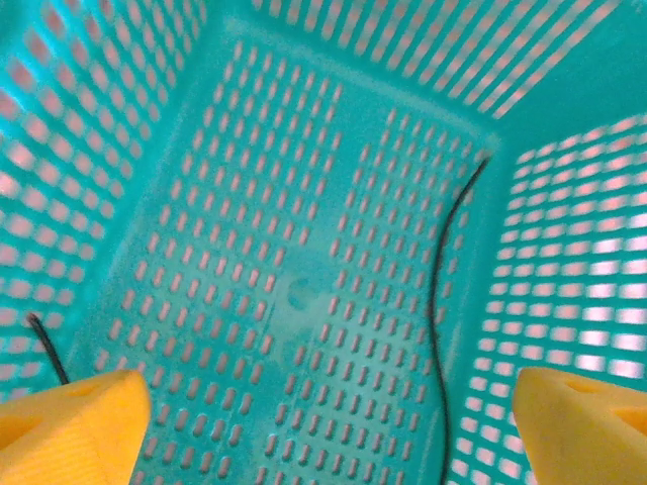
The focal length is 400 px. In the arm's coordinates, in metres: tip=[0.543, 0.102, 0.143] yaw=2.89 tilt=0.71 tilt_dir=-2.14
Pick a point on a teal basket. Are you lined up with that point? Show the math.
Teal basket: at (235, 176)
Spot straight below the gripper: (272, 358)
Offset right in the image ≈ -0.022 m
Offset up in the image ≈ 0.097 m
Image right, in the arm's axes = (cos(yaw), sin(yaw)) = (cos(2.89), sin(2.89)) = (-0.969, 0.249)
Image up, in the arm's axes = (-sin(yaw), cos(yaw)) = (-0.249, -0.969)
Move = offset right × image right + offset up × image up = -0.022 × (-0.969, 0.249) + 0.097 × (-0.249, -0.969) = (-0.003, -0.099) m
Goal = tip + move = (0.543, 0.102) + (-0.003, -0.099) = (0.540, 0.003) m
Distance to move = √((-0.003)² + (-0.099)²) = 0.099 m
Lined up (within 0.02 m)? 0.099 ≥ 0.02, so no
